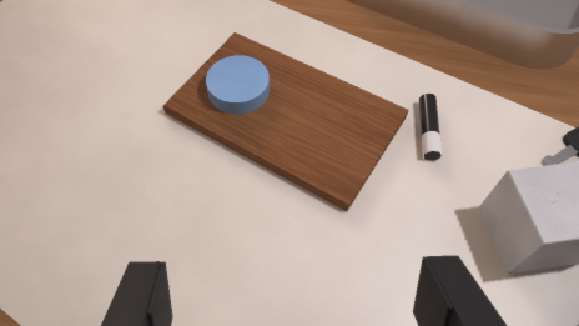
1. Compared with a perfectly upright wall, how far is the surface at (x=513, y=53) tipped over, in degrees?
0
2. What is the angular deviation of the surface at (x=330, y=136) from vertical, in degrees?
90
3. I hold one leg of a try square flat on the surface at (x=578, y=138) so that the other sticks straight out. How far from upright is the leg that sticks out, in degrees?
0
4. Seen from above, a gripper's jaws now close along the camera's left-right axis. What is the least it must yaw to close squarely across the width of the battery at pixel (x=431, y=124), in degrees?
3
